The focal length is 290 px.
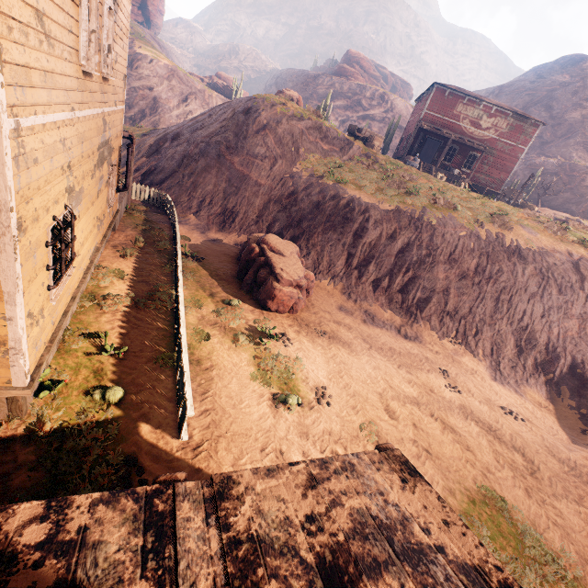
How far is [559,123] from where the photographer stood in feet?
154

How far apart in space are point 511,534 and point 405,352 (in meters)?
6.46

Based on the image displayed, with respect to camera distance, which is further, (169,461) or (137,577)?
(169,461)

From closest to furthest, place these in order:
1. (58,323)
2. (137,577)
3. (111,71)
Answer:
(137,577) → (58,323) → (111,71)

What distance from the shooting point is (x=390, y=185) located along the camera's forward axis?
61.3ft

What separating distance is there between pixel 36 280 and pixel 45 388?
2594 mm

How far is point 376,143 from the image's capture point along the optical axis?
25047mm

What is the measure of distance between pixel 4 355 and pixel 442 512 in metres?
6.10

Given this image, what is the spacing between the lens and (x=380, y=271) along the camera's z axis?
1573 cm

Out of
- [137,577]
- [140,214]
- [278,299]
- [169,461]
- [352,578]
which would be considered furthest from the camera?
[140,214]

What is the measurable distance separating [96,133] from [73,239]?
132 inches

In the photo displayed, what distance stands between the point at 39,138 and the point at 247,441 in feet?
21.3

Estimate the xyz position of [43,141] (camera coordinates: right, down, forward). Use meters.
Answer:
(-3.75, -2.28, 4.40)

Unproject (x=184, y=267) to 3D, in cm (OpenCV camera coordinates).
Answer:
(-461, -110, 1235)

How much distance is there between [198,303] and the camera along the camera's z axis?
33.3ft

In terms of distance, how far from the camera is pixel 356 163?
22562 millimetres

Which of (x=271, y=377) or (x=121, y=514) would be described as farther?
(x=271, y=377)

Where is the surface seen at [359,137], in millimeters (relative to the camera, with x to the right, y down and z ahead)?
(5614, -13387, 25125)

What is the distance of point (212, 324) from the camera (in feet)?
31.6

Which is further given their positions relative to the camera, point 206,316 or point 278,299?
point 278,299

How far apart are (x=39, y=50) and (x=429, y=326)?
15.3 meters

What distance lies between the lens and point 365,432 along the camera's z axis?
7.77 metres

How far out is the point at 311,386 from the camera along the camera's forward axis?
8641mm
